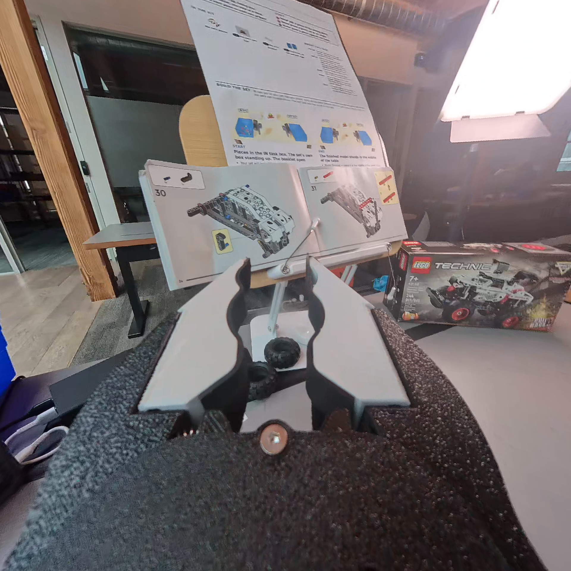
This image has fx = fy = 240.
When the dark glazed doorway at x=129, y=123 and the thick wooden post at x=46, y=148 are compared by camera distance, the farther is the dark glazed doorway.
The camera depth at the bright light panel at x=510, y=61 is 0.4 m.
The surface at x=495, y=69 lies at roughly 0.4 m from the camera.
The front-to-back separation from the surface at x=144, y=28 back to the surface at x=362, y=65 is 0.8 m.
